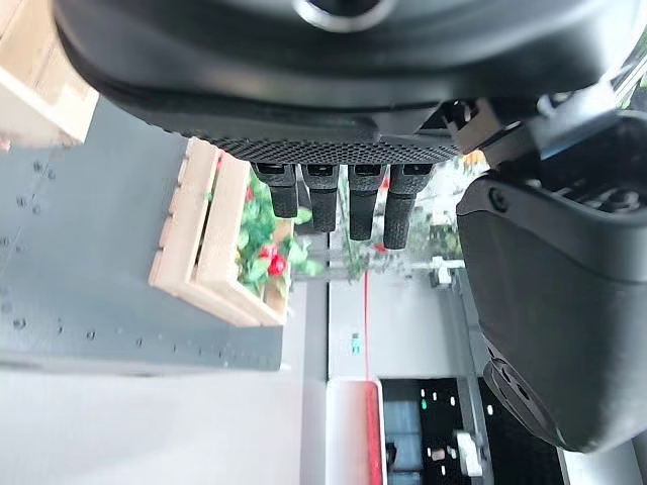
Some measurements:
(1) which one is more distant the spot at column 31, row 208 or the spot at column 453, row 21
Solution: spot at column 31, row 208
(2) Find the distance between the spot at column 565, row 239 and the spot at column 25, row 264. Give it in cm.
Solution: 42.6
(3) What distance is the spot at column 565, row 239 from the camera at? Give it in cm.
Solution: 6.0
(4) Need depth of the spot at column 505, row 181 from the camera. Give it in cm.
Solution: 6.9
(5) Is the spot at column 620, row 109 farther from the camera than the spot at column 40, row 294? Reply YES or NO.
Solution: NO
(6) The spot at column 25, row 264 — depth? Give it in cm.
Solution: 29.9
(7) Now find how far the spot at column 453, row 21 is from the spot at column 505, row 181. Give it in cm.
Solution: 3.7
